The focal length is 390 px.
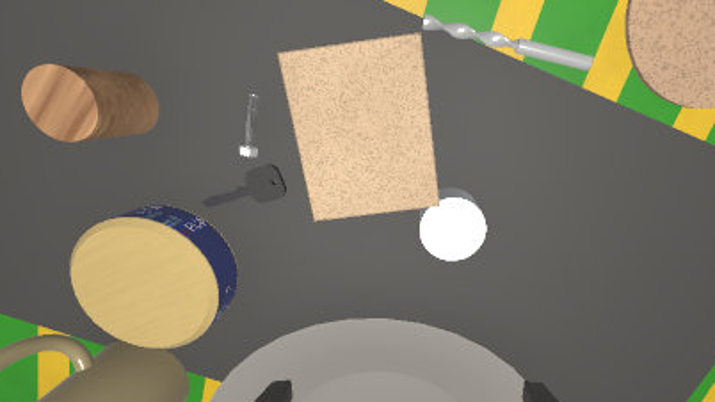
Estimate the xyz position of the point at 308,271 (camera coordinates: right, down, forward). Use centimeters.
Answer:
(-2.9, 4.7, 26.0)

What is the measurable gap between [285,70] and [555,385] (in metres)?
0.269

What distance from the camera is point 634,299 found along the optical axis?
22.9 centimetres

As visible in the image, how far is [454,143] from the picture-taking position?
0.225 metres

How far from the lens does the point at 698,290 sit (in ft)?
0.723

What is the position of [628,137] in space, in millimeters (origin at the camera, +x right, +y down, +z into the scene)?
(160, -37, 207)

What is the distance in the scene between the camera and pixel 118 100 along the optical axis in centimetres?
21.8

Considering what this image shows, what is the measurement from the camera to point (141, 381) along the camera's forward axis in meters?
0.264

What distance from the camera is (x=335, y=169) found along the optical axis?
0.648ft

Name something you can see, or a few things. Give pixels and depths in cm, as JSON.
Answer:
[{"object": "box", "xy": [363, 125], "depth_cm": 19.0}, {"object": "cylinder", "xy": [452, 226], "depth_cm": 21.0}, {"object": "bolt", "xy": [249, 128], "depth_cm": 23.6}, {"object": "key", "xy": [255, 187], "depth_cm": 24.8}, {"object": "can", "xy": [153, 276], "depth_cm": 23.6}]

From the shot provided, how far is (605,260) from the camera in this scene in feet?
0.741

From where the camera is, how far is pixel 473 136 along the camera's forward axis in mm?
222

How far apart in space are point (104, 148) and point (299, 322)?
0.523 ft
